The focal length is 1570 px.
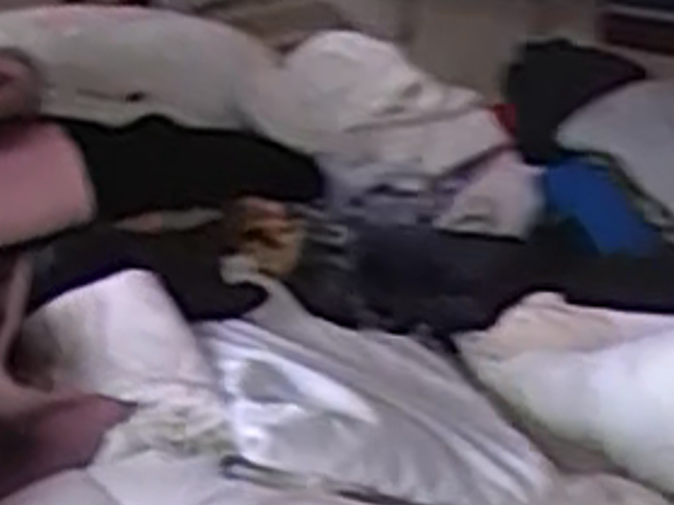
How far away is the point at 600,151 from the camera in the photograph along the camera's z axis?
159.7 centimetres

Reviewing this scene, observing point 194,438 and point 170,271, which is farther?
point 170,271

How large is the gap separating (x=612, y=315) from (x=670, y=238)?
14.9 cm

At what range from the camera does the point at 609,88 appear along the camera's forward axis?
1.639m

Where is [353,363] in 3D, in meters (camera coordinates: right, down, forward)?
(0.013, 0.086, 1.226)

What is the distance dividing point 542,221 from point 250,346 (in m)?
0.569

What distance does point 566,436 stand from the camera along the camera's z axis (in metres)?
1.284

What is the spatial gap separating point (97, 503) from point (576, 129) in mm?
756

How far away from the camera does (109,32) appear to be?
2.055m

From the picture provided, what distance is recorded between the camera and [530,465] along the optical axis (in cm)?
113.2

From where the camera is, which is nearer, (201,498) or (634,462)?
(201,498)

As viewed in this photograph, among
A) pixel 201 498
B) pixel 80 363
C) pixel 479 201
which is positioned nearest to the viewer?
pixel 201 498

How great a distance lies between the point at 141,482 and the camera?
1.045 metres

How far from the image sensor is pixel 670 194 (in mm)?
1560

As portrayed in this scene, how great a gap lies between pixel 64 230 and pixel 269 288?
18.1cm

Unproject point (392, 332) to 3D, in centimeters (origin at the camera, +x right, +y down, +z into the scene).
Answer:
(4.8, 7.0, 139.4)

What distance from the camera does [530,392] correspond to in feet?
4.260

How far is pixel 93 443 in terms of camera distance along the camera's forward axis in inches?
42.35

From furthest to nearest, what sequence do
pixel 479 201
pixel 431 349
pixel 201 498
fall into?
pixel 479 201 > pixel 431 349 > pixel 201 498

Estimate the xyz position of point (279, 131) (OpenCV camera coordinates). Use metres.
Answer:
(-0.069, -0.143, 1.858)

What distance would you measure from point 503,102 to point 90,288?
725 millimetres

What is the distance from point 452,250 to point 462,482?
0.464 m

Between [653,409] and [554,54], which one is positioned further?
[554,54]
